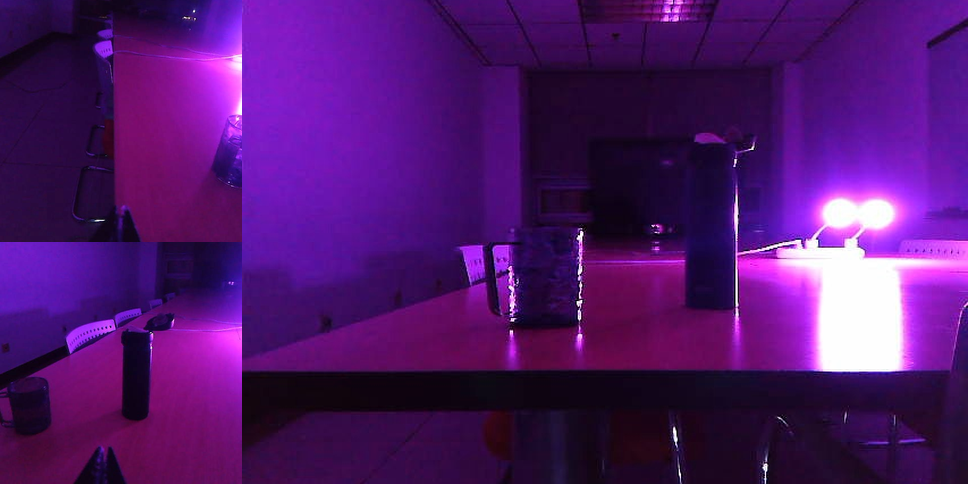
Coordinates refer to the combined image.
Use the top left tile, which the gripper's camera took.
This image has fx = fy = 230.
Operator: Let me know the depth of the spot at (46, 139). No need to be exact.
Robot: 1.90m
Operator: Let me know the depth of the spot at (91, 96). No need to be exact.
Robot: 2.79m
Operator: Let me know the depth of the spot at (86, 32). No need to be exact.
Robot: 6.11m
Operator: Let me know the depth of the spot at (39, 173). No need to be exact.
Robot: 1.56m
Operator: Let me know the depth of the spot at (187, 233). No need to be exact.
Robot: 0.27m
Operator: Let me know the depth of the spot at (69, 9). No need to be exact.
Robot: 5.42m
